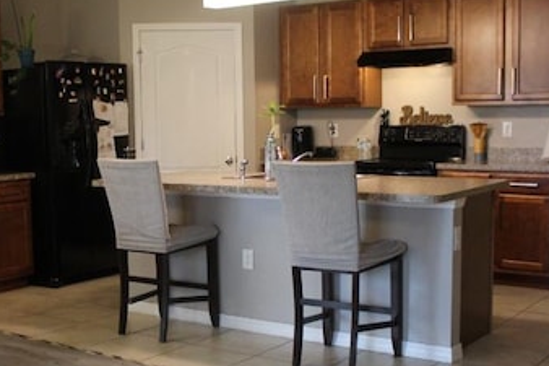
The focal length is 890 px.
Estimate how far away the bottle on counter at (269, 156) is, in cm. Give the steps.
Edge pixels: (270, 132), (269, 181)
True size ≈ 28.1 cm
Size in the image = sqrt((270 - 269)^2 + (181 - 132)^2) = 49 px
Distance from the camera = focal length * true size / size in the image = 890 * 28.1 / 49 = 510.4 cm
